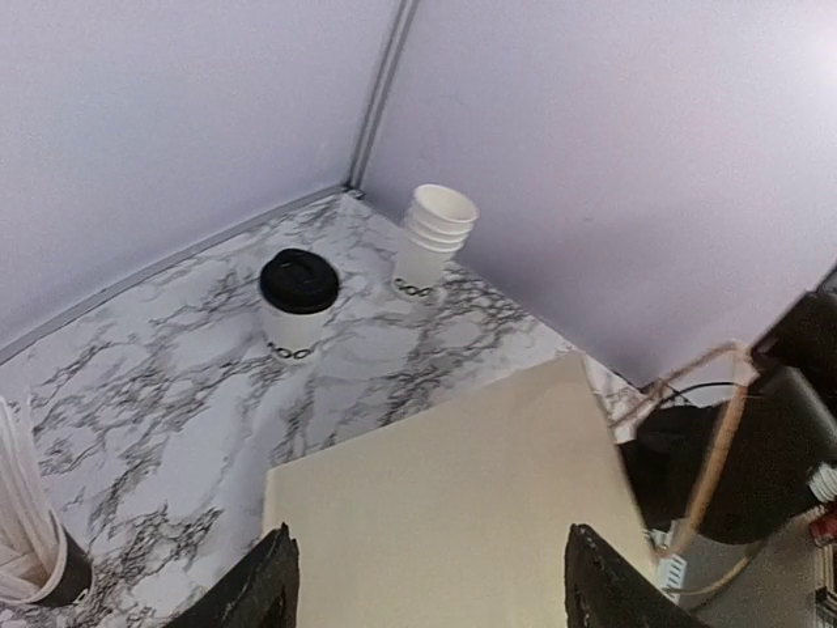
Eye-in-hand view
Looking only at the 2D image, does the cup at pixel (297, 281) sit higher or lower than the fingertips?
higher
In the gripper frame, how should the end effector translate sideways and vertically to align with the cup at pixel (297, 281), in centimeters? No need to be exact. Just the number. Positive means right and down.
[-14, 6]
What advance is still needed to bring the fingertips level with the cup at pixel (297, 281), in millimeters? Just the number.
355
